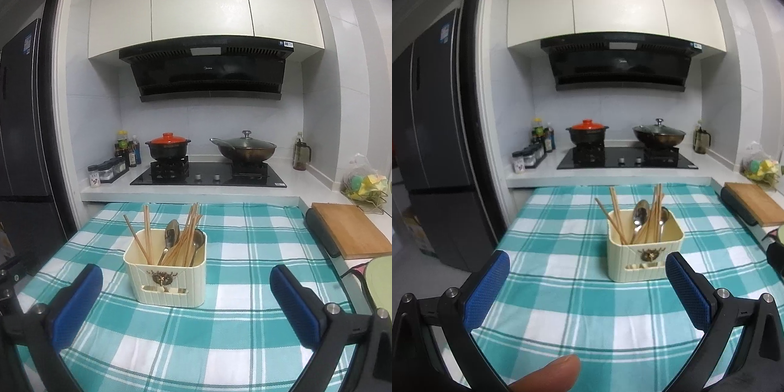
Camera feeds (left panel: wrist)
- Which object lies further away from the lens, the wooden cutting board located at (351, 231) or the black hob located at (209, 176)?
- It's the black hob.
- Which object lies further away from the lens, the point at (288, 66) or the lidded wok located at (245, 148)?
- It's the point at (288, 66).
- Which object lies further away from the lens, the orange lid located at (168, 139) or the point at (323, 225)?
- It's the orange lid located at (168, 139).
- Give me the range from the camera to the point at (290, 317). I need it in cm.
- Depth: 8.5cm.
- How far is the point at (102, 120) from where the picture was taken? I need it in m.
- The camera is 1.062m from the point at (102, 120).
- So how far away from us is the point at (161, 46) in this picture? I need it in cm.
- The camera is 79.1cm from the point at (161, 46).
